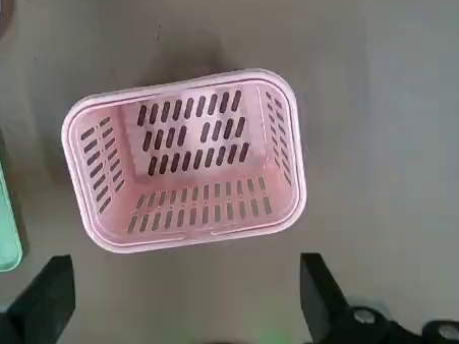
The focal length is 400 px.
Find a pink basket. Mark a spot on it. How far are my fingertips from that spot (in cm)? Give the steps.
Where the fingertips would meet: pixel (190, 256), depth ≈ 15.6 cm
Pink basket: pixel (193, 162), depth ≈ 62.4 cm
Ahead = object depth - fingertip depth = 62.4 - 15.6 = 46.8 cm
Right of the fingertips ≈ -2.0 cm
Down from the fingertips ≈ 1.4 cm
Total distance = sqrt(ahead^2 + right^2 + down^2) = sqrt(46.8^2 + (-2.0)^2 + 1.4^2) = 46.9 cm
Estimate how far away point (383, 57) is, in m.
0.58
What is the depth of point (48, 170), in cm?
63.3
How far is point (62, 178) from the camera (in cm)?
63.6
